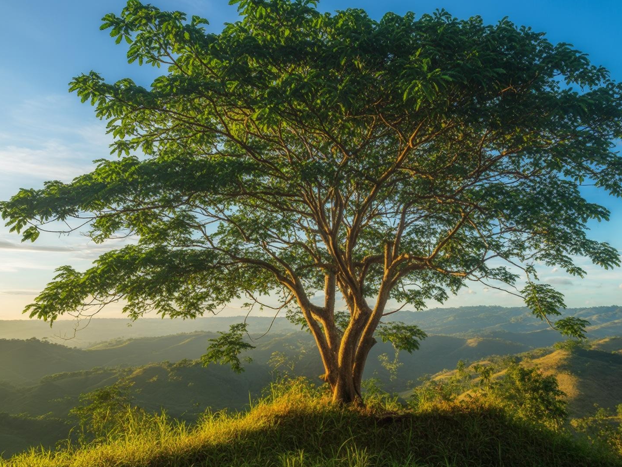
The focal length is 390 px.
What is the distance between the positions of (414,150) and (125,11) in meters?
7.89

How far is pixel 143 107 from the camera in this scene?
347 inches

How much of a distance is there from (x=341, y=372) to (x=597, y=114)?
9.11m

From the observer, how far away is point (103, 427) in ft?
48.7

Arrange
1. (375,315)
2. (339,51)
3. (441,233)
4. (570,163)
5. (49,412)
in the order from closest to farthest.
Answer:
1. (339,51)
2. (570,163)
3. (375,315)
4. (441,233)
5. (49,412)

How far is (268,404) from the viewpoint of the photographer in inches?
414

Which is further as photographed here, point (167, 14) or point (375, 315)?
point (375, 315)

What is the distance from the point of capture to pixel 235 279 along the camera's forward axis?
13.1m

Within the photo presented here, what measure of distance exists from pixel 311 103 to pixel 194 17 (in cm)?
299

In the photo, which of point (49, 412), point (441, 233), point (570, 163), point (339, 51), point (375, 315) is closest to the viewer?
point (339, 51)

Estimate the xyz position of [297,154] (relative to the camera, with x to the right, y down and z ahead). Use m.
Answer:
(-0.39, -2.37, 11.86)

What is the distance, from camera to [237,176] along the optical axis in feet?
34.0

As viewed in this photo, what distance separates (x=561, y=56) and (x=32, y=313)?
12520 mm

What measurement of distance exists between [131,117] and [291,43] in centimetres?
421

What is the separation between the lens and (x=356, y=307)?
1179 centimetres

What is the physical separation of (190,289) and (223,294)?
1408mm

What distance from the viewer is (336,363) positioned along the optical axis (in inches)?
455

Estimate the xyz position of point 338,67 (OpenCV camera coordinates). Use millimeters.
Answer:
(586, -3501, 8254)

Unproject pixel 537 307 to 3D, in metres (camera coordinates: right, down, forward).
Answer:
(6.20, 2.02, 10.41)

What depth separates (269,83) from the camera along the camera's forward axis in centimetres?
885

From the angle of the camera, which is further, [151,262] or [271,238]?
[271,238]

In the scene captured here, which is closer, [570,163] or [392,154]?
[570,163]

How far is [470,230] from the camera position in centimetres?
1196
